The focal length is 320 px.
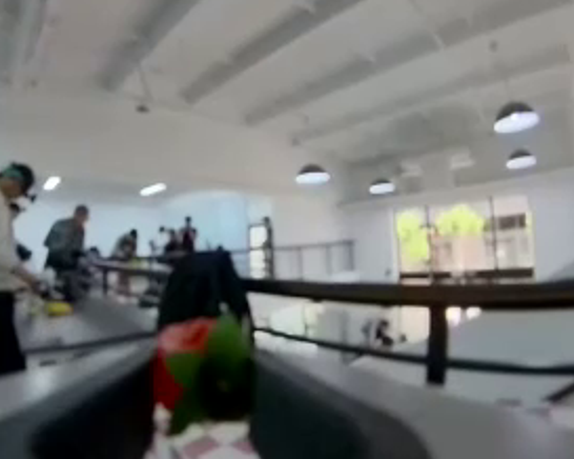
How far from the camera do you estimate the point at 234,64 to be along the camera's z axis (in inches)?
157.29

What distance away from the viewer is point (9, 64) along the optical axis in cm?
261.4

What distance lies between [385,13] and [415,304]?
3.648 metres

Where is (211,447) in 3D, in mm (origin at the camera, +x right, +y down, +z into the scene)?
(-137, 469, 600)

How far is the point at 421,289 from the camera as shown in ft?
3.079

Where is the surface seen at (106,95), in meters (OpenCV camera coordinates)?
(-2.628, -2.010, 3.907)

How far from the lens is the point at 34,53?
240.9 centimetres

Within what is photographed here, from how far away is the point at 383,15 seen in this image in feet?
10.894

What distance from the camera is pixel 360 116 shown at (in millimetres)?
5570

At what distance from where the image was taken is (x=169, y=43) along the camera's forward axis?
10.227ft

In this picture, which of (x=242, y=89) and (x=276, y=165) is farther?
(x=276, y=165)

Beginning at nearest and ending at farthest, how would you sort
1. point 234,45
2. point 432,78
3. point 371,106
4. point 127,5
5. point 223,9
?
point 127,5
point 223,9
point 234,45
point 432,78
point 371,106

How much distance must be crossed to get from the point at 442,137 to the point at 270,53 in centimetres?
394.4

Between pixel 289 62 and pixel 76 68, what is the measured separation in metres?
2.962

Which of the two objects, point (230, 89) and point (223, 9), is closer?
point (223, 9)

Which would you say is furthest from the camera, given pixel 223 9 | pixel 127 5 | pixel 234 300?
pixel 223 9

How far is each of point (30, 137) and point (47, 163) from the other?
437mm

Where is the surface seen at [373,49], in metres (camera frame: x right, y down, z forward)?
(1.277, -2.396, 4.015)

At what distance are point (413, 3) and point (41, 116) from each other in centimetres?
463.8

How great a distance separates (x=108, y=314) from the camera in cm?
169.3

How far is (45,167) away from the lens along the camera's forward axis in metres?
3.401

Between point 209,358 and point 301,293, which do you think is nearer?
point 209,358

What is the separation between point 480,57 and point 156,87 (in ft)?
15.636
